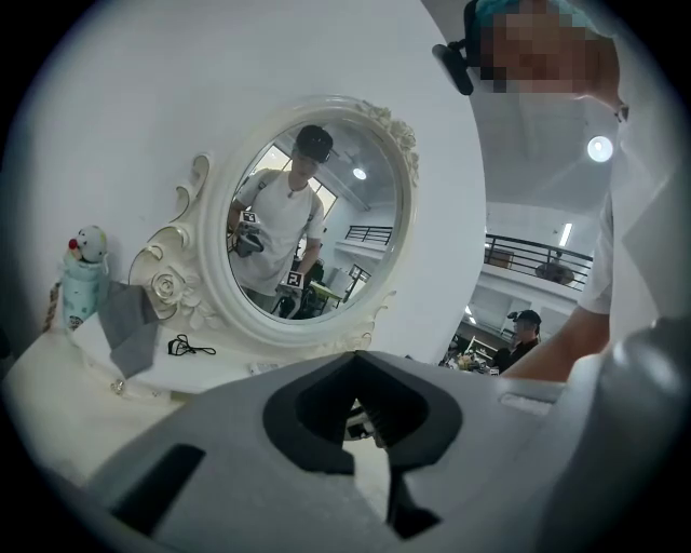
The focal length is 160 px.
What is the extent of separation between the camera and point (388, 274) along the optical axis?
515 mm

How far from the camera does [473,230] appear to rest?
1037 millimetres

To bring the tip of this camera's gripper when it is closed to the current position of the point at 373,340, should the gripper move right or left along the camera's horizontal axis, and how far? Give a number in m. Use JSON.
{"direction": "right", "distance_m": 0.071}

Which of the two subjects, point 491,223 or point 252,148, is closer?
point 252,148

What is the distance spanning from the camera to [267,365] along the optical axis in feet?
1.001

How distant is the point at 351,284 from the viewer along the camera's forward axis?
1.671 ft

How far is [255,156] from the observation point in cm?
25.0

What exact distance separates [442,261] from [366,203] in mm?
533

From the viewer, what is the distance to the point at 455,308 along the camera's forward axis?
1185mm

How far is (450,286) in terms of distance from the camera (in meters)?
0.955

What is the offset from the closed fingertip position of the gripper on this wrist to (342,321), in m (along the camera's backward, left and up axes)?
(-0.354, 0.034, -0.085)

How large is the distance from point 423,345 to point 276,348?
931 mm

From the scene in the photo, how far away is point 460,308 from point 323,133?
1617 millimetres

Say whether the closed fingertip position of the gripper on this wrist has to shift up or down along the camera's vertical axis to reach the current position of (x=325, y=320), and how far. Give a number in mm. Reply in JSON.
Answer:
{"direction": "down", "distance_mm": 81}

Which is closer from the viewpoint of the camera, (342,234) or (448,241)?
(342,234)

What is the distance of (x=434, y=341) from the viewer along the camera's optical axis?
3.598ft

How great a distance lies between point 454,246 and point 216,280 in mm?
1020

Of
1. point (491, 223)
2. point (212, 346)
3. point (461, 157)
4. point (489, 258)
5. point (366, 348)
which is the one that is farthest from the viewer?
point (491, 223)

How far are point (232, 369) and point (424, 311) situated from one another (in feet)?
2.685

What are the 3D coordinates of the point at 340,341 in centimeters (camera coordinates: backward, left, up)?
(-48.2, 3.4, -21.1)

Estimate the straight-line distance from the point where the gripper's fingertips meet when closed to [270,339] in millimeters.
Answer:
313

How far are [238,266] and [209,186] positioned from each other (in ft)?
0.543

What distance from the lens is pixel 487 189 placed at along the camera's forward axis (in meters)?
3.236

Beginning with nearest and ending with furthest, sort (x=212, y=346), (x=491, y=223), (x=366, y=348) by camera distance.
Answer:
(x=212, y=346)
(x=366, y=348)
(x=491, y=223)

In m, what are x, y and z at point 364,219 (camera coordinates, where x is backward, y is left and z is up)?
(-0.483, -0.039, 0.166)

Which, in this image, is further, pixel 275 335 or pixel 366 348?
pixel 366 348

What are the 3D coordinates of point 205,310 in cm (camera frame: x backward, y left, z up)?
(-25.3, 28.7, -7.2)
